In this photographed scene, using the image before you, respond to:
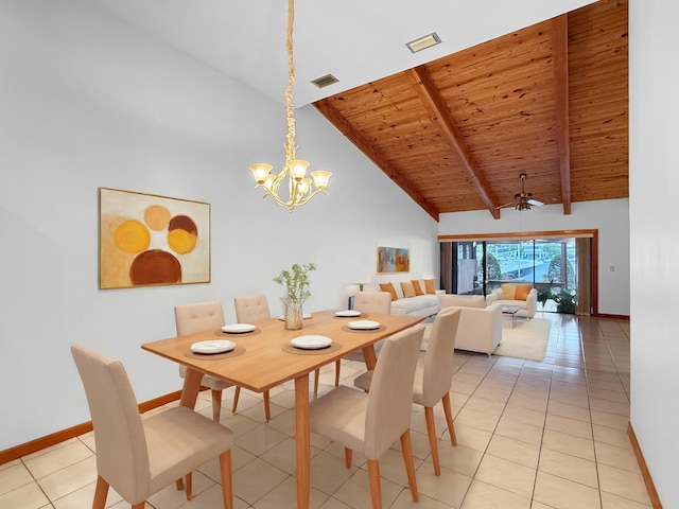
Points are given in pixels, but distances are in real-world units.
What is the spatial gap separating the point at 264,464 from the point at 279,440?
0.91 feet

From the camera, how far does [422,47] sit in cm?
313

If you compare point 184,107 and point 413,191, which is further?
point 413,191

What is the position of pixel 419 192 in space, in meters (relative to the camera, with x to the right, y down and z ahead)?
(1.96, -1.52, 8.23)

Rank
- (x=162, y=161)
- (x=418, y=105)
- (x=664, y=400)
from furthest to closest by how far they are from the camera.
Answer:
(x=418, y=105) → (x=162, y=161) → (x=664, y=400)

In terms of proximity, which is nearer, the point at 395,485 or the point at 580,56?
the point at 395,485

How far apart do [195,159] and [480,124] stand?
4325mm

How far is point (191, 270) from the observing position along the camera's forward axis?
323cm

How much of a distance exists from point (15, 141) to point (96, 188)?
0.52 m

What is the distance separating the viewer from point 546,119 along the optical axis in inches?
195

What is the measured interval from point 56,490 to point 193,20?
11.3 ft

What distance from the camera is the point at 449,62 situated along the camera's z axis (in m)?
4.18

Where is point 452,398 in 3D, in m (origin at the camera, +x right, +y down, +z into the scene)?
(1.04, 1.33, 3.10)

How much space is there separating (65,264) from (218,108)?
6.74 feet

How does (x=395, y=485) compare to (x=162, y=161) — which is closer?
(x=395, y=485)

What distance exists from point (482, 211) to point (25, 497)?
919 centimetres

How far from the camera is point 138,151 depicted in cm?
288

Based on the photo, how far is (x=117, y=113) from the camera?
108 inches

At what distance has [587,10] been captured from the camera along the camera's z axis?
11.5 ft

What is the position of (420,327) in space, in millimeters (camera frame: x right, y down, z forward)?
(406, 364, 1680)

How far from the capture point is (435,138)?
5.77m

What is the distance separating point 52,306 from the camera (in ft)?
7.87

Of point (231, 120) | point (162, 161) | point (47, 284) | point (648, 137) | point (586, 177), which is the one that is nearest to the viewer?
point (648, 137)
